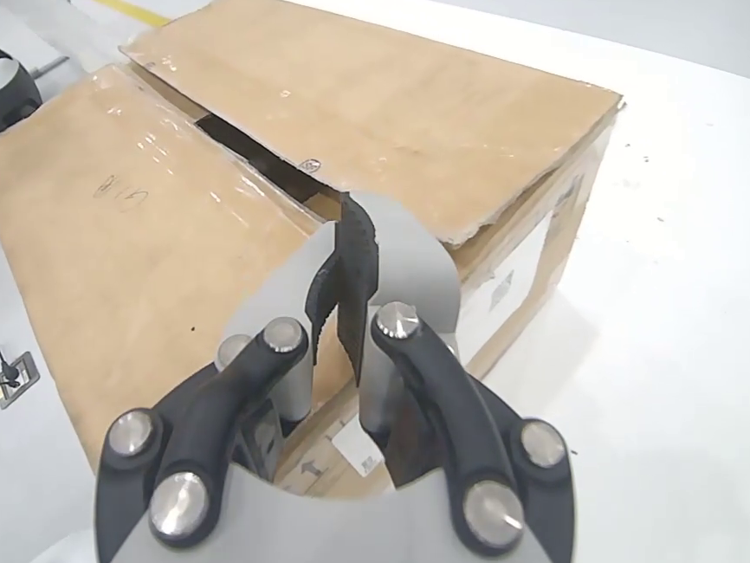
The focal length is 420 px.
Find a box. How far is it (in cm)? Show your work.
Location: (174, 175)
Endpoints: (11, 264), (610, 125)
Apparent size = √((610 - 11)² + (264 - 125)²) = 615 px
Real size ≈ 27.2 cm
Distance = focal length × real size / apparent size = 420 × 27.2 / 615 = 18.6 cm
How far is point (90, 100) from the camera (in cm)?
27.5
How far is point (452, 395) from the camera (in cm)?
7.4
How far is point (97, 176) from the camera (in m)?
0.208
